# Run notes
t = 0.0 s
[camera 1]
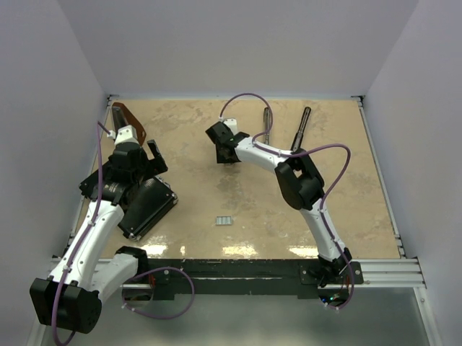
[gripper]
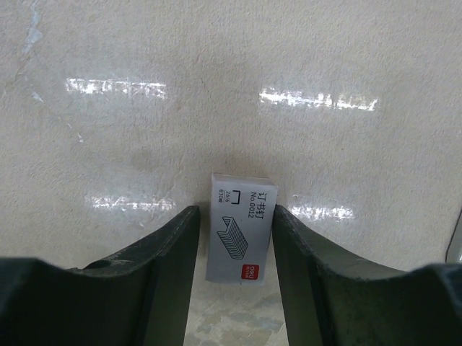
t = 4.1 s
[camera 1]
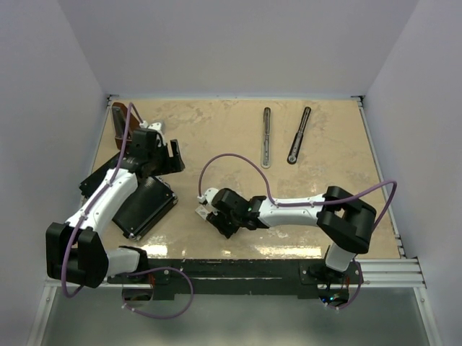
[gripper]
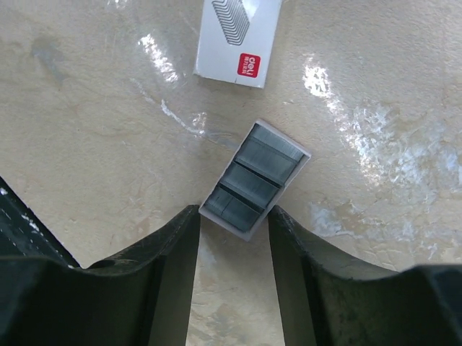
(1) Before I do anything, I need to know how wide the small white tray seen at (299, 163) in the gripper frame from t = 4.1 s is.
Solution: Approximately 3 cm.
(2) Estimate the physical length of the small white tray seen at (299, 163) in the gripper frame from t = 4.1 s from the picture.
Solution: Approximately 6 cm.
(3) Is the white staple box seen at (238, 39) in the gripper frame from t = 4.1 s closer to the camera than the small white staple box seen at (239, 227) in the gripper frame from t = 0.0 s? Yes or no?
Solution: Yes.
